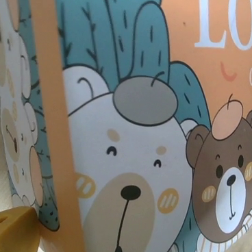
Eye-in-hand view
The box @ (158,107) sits 4.2 centimetres from the gripper's fingertips.
